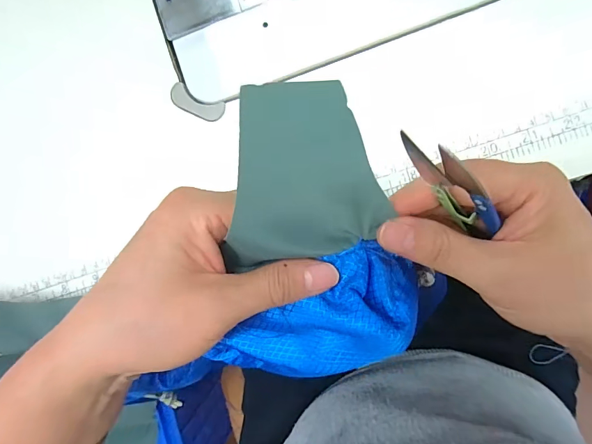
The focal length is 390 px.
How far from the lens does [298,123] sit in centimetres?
16.0

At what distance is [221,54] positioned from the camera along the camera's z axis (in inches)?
10.57

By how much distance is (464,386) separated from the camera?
31.9 cm

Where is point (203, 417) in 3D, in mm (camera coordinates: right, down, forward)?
(-152, 319, 637)

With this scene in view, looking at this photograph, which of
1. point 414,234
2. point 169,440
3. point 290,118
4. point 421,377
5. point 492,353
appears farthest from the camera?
point 169,440

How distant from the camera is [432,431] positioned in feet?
0.832

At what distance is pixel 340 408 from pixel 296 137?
25.0 cm

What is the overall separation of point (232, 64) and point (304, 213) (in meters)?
0.147

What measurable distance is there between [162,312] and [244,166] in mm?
68

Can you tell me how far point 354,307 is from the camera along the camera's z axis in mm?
196

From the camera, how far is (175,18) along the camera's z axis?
10.82 inches

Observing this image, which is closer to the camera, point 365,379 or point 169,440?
point 365,379

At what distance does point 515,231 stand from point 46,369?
210mm

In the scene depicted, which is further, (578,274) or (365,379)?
(365,379)

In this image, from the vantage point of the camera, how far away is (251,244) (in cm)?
17.0

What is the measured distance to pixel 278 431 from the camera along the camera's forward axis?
0.404 meters

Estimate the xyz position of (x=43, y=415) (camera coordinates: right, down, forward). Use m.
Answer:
(-0.110, 0.084, 0.170)

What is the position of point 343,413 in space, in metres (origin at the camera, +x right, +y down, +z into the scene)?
(0.038, 0.155, 0.314)

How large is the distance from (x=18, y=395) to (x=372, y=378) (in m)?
0.264

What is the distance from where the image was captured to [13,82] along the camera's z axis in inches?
22.82

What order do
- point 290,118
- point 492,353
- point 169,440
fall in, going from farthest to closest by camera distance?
point 169,440, point 492,353, point 290,118

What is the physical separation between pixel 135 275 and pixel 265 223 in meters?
0.057

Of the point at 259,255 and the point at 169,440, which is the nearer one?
the point at 259,255
